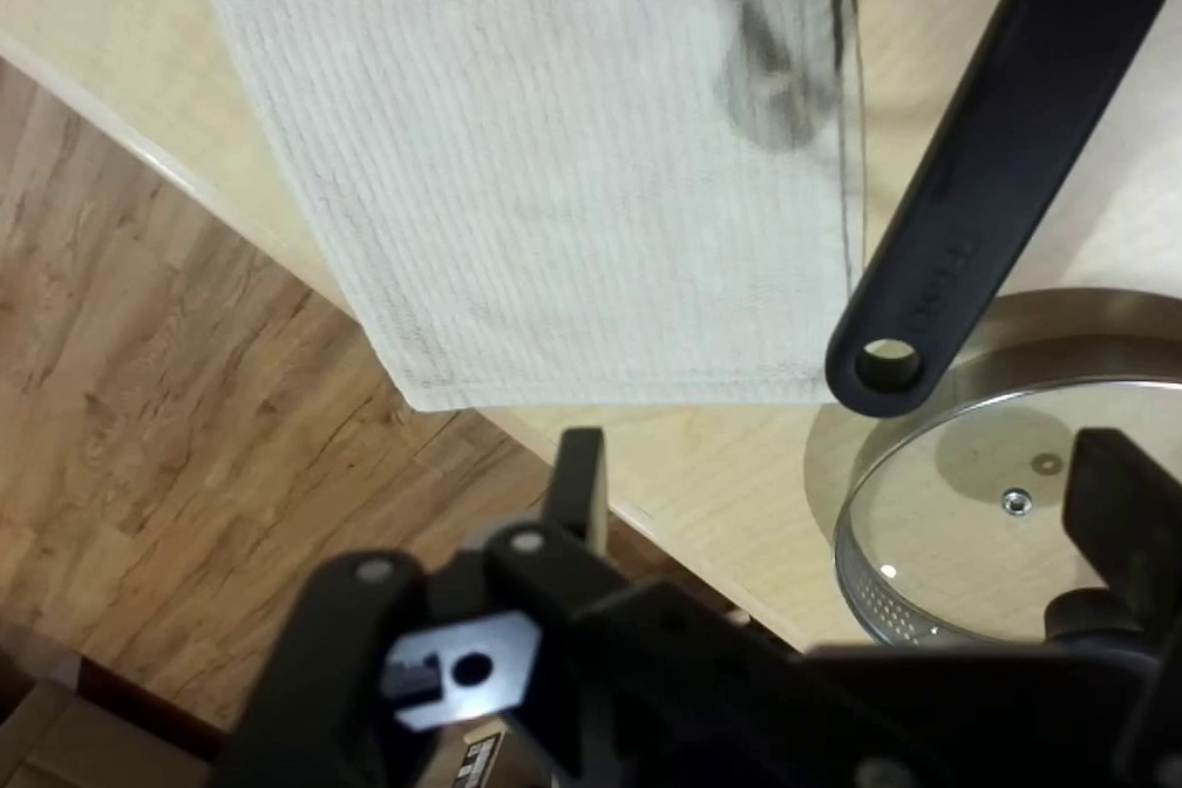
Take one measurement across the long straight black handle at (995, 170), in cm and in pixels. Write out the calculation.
True size ≈ 3.2 cm
Opposite edges: (934, 137), (1051, 200)
Size in the image = sqrt((1051 - 934)^2 + (200 - 137)^2) = 133 px
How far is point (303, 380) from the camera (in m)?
1.548
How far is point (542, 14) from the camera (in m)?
0.276
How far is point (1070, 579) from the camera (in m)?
0.389
